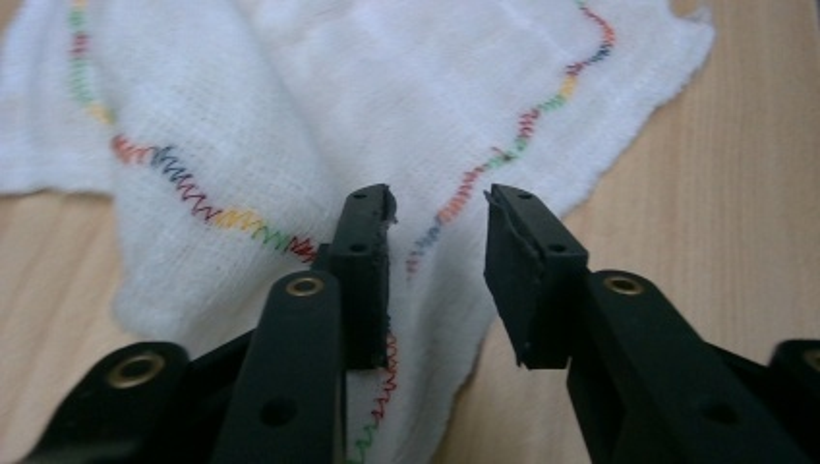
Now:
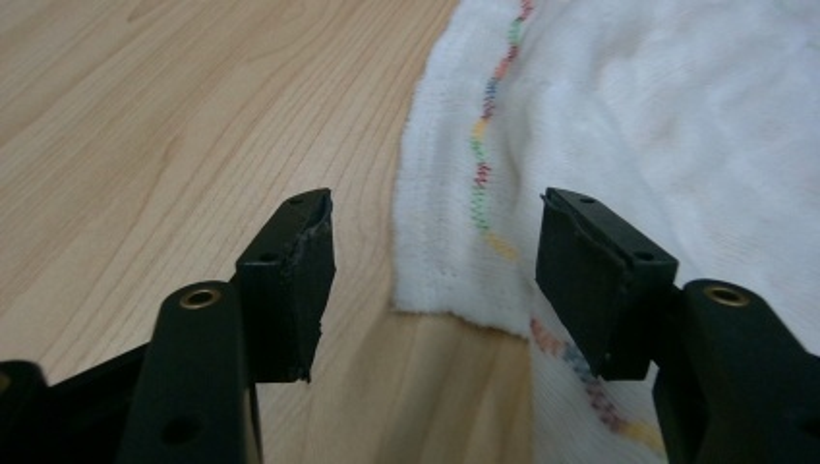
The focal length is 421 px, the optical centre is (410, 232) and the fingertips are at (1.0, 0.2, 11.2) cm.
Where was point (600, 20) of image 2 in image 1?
out of view
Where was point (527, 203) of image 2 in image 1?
[92, 47]
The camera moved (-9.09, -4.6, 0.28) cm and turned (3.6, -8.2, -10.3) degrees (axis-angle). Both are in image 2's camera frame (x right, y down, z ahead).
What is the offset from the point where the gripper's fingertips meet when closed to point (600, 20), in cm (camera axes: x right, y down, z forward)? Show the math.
Match in image 1: out of view, so can't triangulate
Depth by eye ~ 17.6 cm
Right of the camera = (x - centre x) * depth / focal length = (600 - 410) * 17.6 / 421 = 7.9 cm
Down from the camera = (y - centre y) * depth / focal length = (20 - 232) * 17.6 / 421 = -8.9 cm
Offset = (right, down, depth) - fingertips = (7.9, -8.9, 17.6) - (1.0, 0.2, 11.2) = (6.9, -9.1, 6.4) cm
Would closing now pinch that exact spot? no
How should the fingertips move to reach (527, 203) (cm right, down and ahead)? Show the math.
Match in image 1: (92, 47)
Lens distortion: small
With the camera's turn undone = (92, 47) rotated by (-3.6, 8.2, 10.3) degrees = (215, 49)
Disparity in x = 215 - 527 = -312 px
Pixels from centre = 215 - 410 = -195 px
Depth = (focal length * move right - pixels from centre * move ahead) / disparity = (421 * (-9.09) - (-195) * 0.28) / (-312) = (-3826.89 - (-54.6)) / (-312) = -3772.29 / (-312) = 12.1 cm
Right of the camera = (x - centre x) * depth / focal length = (527 - 410) * 12.1 / 421 = 3.4 cm
Down from the camera = (y - centre y) * depth / focal length = (203 - 232) * 12.1 / 421 = -0.8 cm
Offset = (right, down, depth) - fingertips = (3.4, -0.8, 12.1) - (1.0, 0.2, 11.2) = (2.4, -1.0, 0.9) cm
Would closing now pinch that exact spot? maybe
